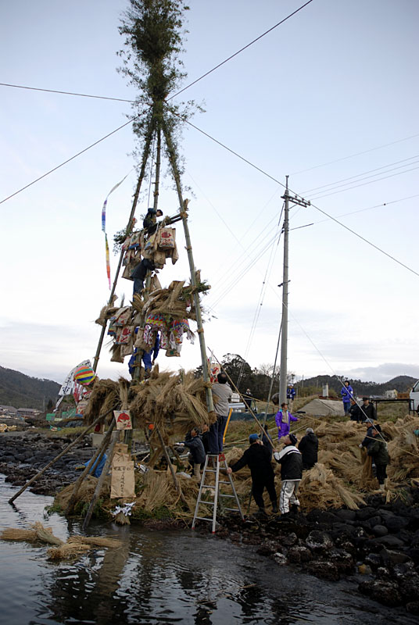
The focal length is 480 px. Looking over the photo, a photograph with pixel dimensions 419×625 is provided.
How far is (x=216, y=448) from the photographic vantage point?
9625mm

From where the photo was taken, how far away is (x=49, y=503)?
42.2 feet

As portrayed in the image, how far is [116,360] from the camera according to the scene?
11.4 m

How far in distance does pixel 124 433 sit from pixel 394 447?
7.40 metres

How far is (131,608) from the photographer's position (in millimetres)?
5484

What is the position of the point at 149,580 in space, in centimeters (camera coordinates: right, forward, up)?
(-79, 642, -356)

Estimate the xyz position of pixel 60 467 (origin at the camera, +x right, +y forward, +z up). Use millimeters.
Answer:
(-6559, 21344, -6834)

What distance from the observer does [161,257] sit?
10.8 m

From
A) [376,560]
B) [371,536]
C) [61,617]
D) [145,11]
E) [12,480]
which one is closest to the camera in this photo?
[61,617]

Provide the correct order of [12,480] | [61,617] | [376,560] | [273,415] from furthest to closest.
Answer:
[273,415]
[12,480]
[376,560]
[61,617]

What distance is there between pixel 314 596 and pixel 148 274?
7.42 meters

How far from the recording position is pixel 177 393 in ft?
31.3

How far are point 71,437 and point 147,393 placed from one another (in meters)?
27.8

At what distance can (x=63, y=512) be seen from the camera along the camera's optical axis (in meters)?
10.4

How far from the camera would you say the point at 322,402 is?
2367 centimetres

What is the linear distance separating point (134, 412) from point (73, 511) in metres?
2.55

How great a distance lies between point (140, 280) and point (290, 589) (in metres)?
7.18

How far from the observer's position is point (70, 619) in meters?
5.10

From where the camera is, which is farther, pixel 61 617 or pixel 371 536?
pixel 371 536

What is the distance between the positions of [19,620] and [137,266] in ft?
24.8

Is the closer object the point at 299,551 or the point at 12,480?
the point at 299,551

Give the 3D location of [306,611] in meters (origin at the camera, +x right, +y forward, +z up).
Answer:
(1.14, 5.68, -3.50)

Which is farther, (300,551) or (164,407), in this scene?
(164,407)
